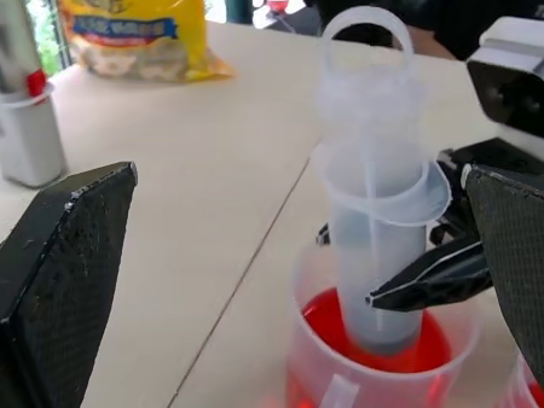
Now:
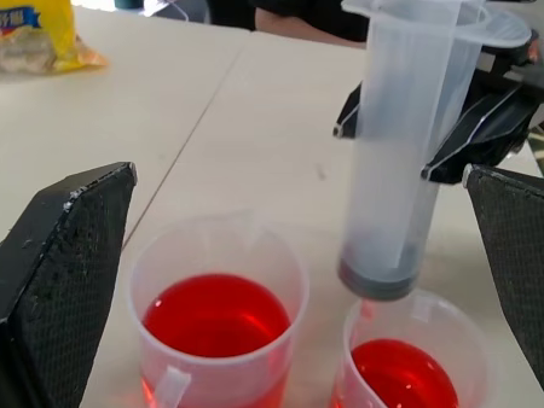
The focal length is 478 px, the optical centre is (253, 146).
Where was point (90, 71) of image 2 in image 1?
[217, 81]
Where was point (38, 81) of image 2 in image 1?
[170, 88]
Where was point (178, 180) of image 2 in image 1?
[307, 191]
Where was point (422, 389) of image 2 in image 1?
out of view
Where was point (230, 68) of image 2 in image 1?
hidden
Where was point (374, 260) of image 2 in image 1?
out of view
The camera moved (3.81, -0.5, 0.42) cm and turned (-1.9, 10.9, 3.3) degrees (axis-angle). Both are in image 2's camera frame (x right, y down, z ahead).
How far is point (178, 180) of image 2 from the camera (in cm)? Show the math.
Match in image 1: (307, 191)
Lens distortion: small
Without the rotation = (307, 191) rotated by (1.9, -10.9, -3.3) degrees = (218, 174)
Parallax in x = 218 - 178 = 40 px
Pixels from centre = 218 - 253 = -35 px
Depth = (focal length × move right - pixels from centre × move ahead) / parallax = (478 × 3.81 - (-35) × 0.42) / 40 = (1821.18 - (-14.7)) / 40 = 1835.88 / 40 = 45.9 cm
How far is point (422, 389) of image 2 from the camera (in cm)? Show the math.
Match in image 1: out of view, so can't triangulate
Depth by eye ≈ 26.4 cm
